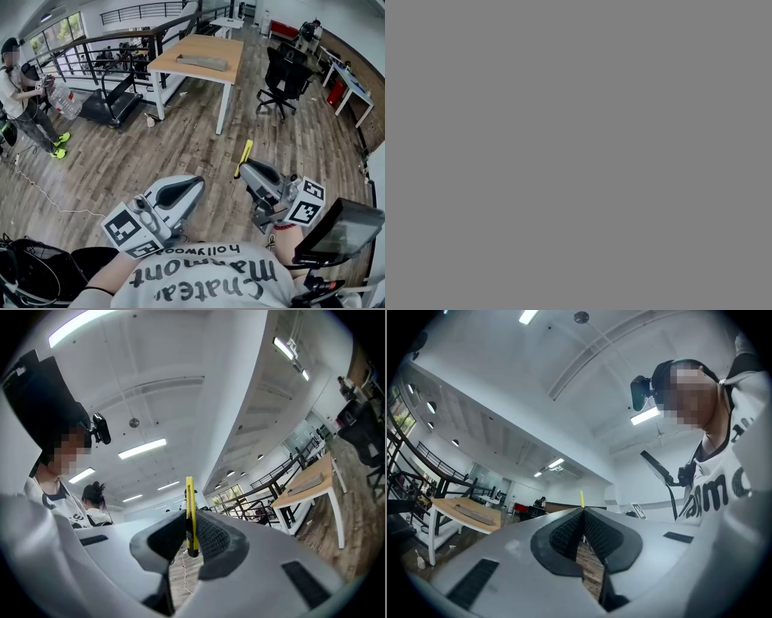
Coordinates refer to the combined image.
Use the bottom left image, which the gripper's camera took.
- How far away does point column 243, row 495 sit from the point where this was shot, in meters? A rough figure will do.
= 2.04
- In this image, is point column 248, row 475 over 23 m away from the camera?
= nope
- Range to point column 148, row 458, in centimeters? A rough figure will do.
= 359
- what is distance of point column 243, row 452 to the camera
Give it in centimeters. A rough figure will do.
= 669
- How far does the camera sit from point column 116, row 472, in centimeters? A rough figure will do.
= 344
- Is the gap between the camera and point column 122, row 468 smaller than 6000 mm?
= yep
